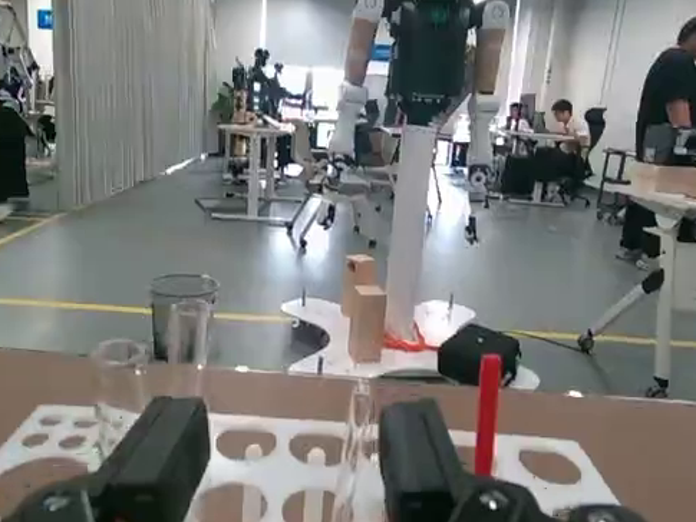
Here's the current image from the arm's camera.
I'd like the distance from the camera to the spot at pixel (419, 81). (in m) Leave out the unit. 1.8
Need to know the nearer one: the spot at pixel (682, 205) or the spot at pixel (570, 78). spot at pixel (682, 205)
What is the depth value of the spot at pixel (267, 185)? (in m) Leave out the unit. 5.4
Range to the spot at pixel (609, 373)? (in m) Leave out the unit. 2.3
